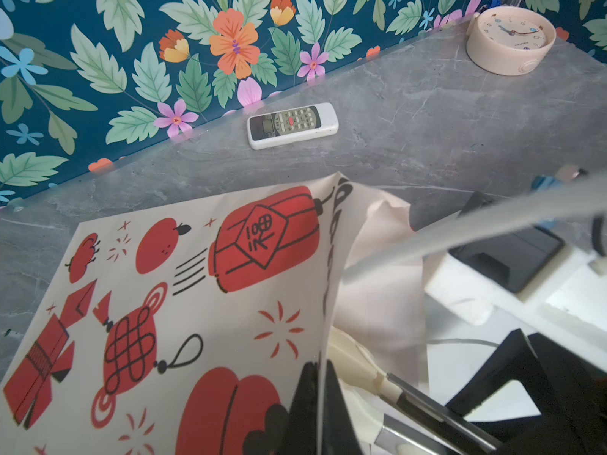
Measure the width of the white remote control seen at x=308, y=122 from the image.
~5.1 cm
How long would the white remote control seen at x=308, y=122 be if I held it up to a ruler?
~13.3 cm
